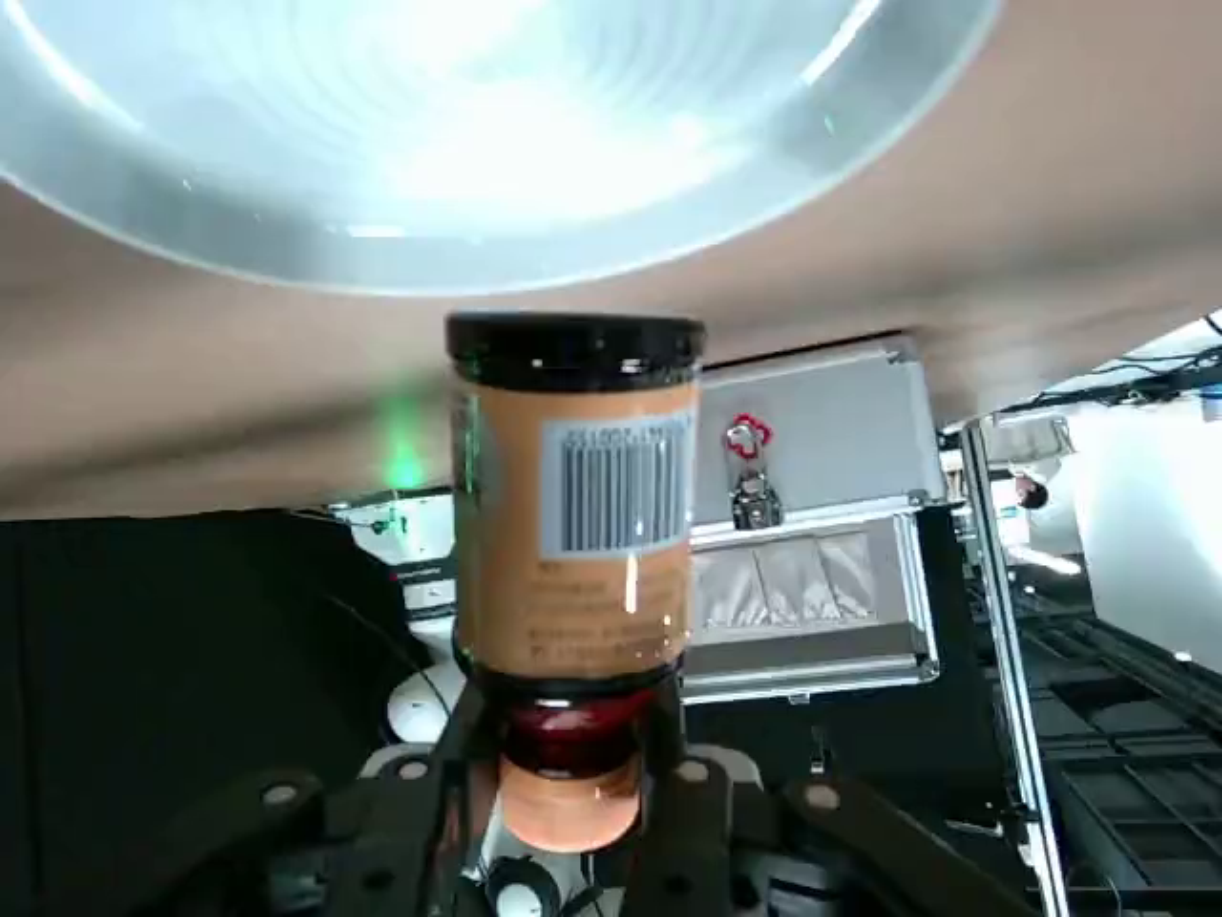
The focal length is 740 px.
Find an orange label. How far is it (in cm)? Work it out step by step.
Location: (569, 482)
Edge pixels: (574, 394), (574, 677)
Apparent size = 677 - 394 = 283 px
Real size: about 4.4 cm
Depth = focal length * real size / apparent size = 740 * 4.4 / 283 = 11.5 cm
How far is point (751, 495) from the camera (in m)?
0.503
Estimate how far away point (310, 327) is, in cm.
31.1
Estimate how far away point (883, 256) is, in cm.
33.4
